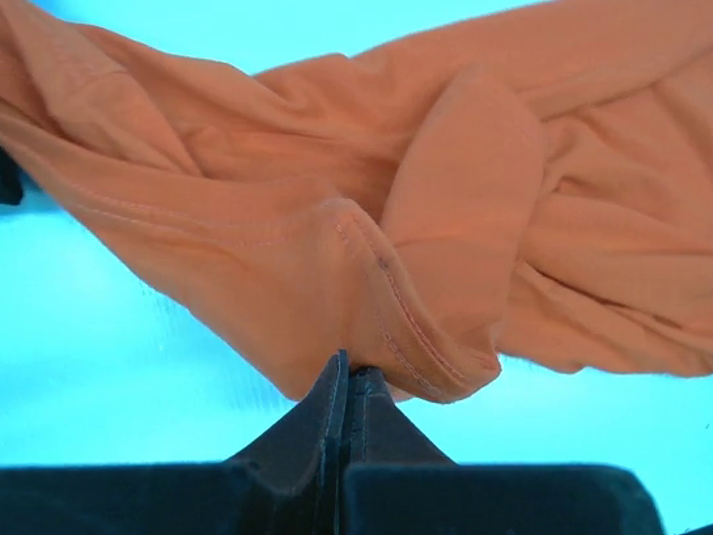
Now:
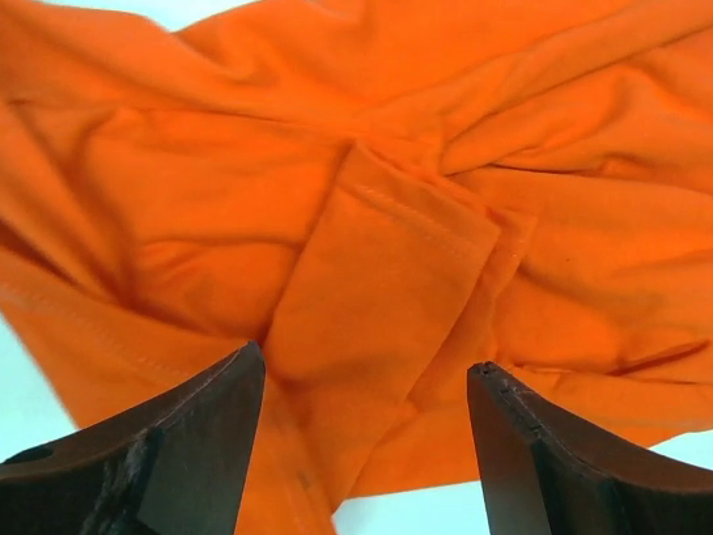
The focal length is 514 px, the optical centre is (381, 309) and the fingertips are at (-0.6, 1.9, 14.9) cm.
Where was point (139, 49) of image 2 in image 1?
[230, 86]
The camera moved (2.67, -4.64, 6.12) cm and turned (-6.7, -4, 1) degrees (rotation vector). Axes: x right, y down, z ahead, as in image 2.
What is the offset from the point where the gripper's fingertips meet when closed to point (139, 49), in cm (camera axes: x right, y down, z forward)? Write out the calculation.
Match in image 1: (230, 86)
Lens distortion: small
Without the rotation = (230, 86) rotated by (6.7, 4, -1) degrees = (256, 18)
Parallax in x = 256 - 139 = 117 px
Pixels from centre = 256 - 381 = -125 px
Depth = (focal length * move right - pixels from centre * move ahead) / parallax = (514 * 2.67 - (-125) * 6.12) / 117 = (1372.38 - (-765)) / 117 = 2137.38 / 117 = 18.3 cm
Right of the camera ≈ -8.7 cm
Down from the camera ≈ -9.4 cm
Offset = (right, down, depth) - fingertips = (-8.7, -9.4, 18.3) - (-0.6, 1.9, 14.9) = (-8.1, -11.3, 3.4) cm
Between the fingers? no
